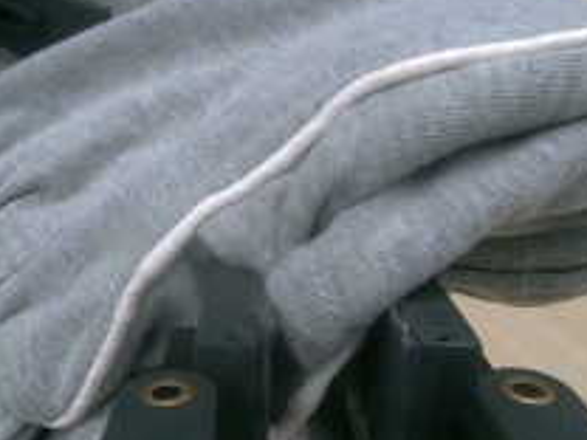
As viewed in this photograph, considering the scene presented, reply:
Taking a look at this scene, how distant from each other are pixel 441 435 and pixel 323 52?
0.230 ft

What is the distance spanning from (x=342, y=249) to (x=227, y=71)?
0.07 meters

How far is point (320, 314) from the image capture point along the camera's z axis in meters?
0.09

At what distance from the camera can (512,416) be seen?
0.220 ft

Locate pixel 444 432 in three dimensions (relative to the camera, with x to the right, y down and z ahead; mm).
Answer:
(19, 28, 79)

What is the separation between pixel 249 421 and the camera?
7.5 cm

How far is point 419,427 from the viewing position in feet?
0.26

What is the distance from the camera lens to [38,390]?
0.364 ft

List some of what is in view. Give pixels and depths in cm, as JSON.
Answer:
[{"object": "folded cloth", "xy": [444, 125], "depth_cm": 9.2}]

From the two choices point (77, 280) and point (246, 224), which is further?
point (77, 280)

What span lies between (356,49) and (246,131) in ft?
0.08

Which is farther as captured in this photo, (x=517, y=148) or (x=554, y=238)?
(x=554, y=238)

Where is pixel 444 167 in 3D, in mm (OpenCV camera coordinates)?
(23, -8, 95)

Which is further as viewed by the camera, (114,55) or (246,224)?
(114,55)

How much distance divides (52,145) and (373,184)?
10.1 centimetres

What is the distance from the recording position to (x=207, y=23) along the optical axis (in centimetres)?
15.7

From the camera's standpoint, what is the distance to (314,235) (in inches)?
3.84

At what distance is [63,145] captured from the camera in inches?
6.18
